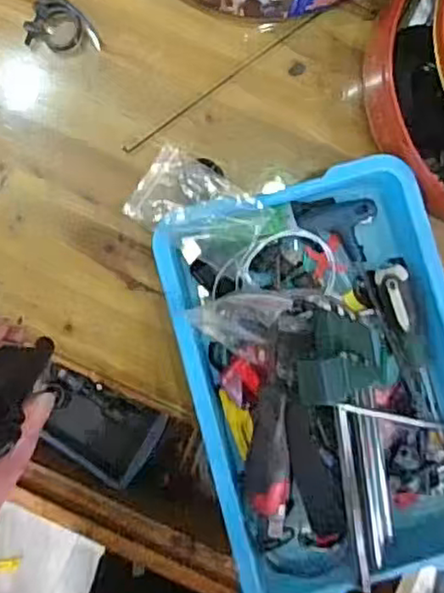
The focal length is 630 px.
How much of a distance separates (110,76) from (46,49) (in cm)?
6.2

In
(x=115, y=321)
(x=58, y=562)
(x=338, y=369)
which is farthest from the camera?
(x=58, y=562)

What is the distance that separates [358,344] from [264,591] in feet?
0.663

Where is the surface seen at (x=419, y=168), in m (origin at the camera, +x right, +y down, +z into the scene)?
(0.158, -0.105, 0.513)

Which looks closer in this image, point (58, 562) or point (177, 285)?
point (177, 285)

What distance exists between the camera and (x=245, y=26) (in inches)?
21.31

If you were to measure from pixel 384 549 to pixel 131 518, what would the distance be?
219mm

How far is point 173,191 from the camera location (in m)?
0.509

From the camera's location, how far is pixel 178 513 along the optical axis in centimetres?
66.9

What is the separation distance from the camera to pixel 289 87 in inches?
21.74

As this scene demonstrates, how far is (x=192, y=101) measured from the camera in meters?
0.546

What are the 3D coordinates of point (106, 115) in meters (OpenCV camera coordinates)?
(-0.103, -0.161, 0.538)

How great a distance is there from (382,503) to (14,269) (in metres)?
0.357

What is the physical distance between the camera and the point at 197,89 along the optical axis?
545mm

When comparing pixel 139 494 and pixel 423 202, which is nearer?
pixel 423 202

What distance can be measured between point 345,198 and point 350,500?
0.775 feet

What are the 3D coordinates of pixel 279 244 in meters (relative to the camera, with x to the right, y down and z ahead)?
(0.048, -0.048, 0.550)

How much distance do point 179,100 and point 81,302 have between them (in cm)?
19.8

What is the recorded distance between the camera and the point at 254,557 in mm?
559

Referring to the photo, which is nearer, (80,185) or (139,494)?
(80,185)

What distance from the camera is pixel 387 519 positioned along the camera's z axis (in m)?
0.569

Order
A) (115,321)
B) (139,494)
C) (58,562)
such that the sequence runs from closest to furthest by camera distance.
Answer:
1. (115,321)
2. (139,494)
3. (58,562)

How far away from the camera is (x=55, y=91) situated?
529 mm
